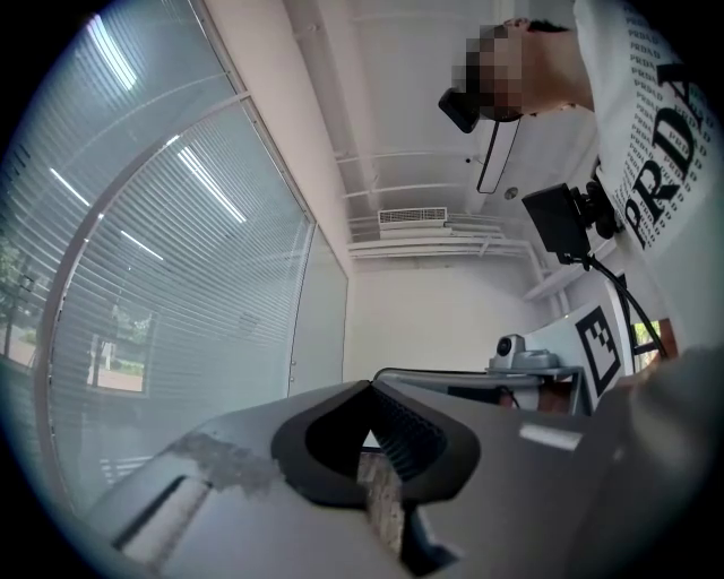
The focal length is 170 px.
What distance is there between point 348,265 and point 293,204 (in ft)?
4.574

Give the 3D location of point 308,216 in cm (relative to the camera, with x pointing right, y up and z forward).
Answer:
(-47.8, 61.8, 133.1)

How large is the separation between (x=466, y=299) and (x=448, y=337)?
64.6 centimetres

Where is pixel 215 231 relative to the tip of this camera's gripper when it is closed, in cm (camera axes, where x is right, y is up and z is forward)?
(-61.1, 29.0, 42.9)

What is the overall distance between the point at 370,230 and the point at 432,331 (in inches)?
69.15

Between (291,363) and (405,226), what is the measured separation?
6.628ft

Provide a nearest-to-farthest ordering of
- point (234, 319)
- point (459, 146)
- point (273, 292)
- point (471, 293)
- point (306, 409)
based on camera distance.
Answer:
point (306, 409) → point (234, 319) → point (273, 292) → point (459, 146) → point (471, 293)

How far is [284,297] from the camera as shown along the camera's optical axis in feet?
3.463

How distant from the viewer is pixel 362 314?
7.760ft

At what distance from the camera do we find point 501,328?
2.111 metres

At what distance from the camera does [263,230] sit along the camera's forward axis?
2.733ft

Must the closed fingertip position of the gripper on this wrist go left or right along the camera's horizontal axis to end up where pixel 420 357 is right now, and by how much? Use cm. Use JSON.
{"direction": "right", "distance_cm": 72.2}

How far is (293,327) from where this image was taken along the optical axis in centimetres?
114.2

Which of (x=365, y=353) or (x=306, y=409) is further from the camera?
(x=365, y=353)

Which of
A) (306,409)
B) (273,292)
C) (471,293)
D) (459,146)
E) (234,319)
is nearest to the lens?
(306,409)

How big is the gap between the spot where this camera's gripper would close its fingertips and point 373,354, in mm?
2227

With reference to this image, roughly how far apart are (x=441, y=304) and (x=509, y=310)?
45.39 inches

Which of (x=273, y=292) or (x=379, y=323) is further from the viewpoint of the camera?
(x=379, y=323)

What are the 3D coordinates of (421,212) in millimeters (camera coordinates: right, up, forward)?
(701, 973, 1966)

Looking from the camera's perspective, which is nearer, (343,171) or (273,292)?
(273,292)

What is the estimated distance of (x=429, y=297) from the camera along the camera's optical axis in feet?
7.781

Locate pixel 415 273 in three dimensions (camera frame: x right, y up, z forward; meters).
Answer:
(0.768, 0.255, 2.525)

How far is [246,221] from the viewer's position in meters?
0.704

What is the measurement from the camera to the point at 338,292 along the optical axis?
2.100 metres

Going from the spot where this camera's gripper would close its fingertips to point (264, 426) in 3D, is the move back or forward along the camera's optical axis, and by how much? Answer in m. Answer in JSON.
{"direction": "back", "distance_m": 0.057}

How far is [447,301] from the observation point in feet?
7.644

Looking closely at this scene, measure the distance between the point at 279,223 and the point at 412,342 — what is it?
6.660 ft
